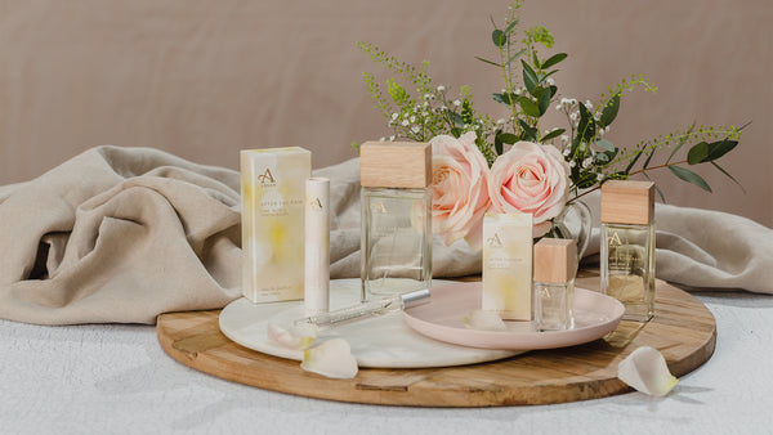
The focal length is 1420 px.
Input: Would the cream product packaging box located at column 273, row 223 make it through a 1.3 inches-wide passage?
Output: nope
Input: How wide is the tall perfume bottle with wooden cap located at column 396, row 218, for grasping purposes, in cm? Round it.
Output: 6 centimetres wide.
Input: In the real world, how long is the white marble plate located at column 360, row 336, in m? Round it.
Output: My estimate is 0.26 metres.
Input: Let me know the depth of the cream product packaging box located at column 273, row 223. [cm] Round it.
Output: The camera is 130 centimetres from the cream product packaging box located at column 273, row 223.
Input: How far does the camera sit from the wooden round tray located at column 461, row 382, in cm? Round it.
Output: It's about 110 centimetres away.
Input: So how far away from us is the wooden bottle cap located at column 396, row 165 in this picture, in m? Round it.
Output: The camera is 1.25 metres from the wooden bottle cap located at column 396, row 165.
